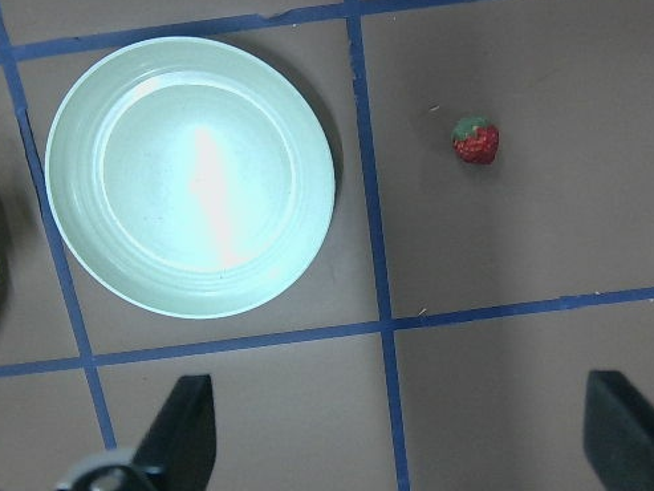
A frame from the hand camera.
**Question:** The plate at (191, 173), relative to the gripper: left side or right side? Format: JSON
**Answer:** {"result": "left"}

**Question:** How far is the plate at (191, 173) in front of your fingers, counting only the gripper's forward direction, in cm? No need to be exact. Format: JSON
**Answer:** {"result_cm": 29}

